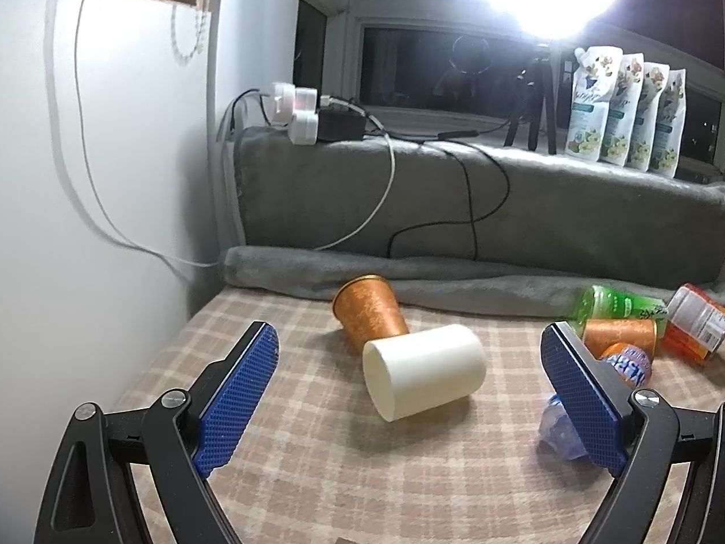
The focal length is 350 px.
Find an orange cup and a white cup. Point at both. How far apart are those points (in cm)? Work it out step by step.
Orange cup: pixel (366, 310), depth ≈ 34.4 cm
White cup: pixel (414, 372), depth ≈ 26.3 cm
Offset across the image ≈ 5.7 cm
Depth offset = 34.4 − 26.3 = 8.1 cm
Straight-line distance = √(offset across the image² + depth offset²) = √(5.7² + 8.1²) = 9.9 cm
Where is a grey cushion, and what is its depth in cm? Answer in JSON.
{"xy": [570, 214], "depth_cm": 44.5}
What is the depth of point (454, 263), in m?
0.466
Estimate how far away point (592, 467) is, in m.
0.223
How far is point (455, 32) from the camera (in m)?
1.058
